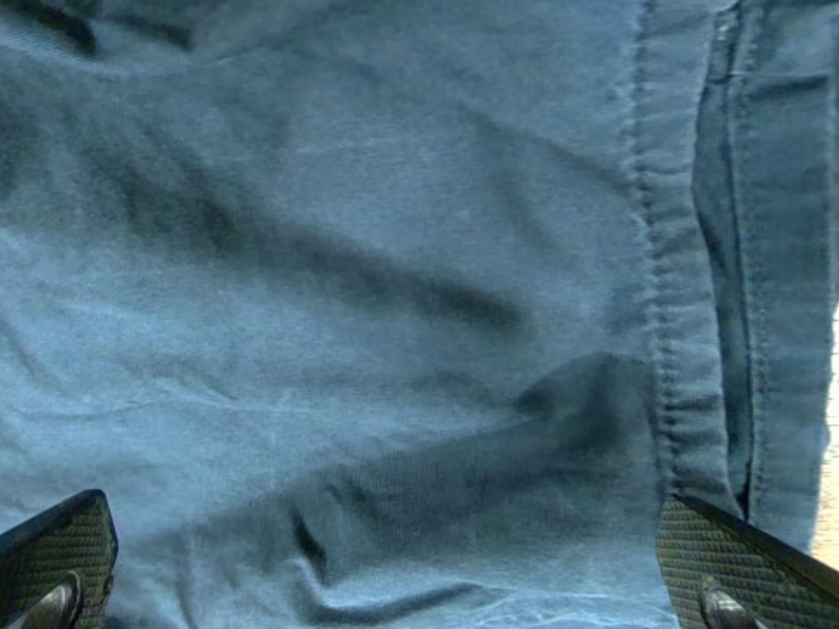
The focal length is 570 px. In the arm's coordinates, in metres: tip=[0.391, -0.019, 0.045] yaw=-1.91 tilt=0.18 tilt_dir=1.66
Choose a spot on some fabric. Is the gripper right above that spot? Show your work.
Fabric: at (352, 273)
Where the gripper would land: (428, 379)
Offset right in the image ≈ -0.018 m
Offset up in the image ≈ 0.024 m
Image right, in the arm's axes = (cos(yaw), sin(yaw)) = (cos(-1.91), sin(-1.91)) = (-0.333, -0.943)
Image up, in the arm's axes = (-sin(yaw), cos(yaw)) = (0.943, -0.333)
Move = offset right × image right + offset up × image up = -0.018 × (-0.333, -0.943) + 0.024 × (0.943, -0.333) = (0.029, 0.009) m
New position = tip + move = (0.391, -0.019) + (0.029, 0.009) = (0.420, -0.010) m
Length of the move = √(0.029² + 0.009²) = 0.030 m
Lined up (within 0.02 m)? 0.030 ≥ 0.02, so no
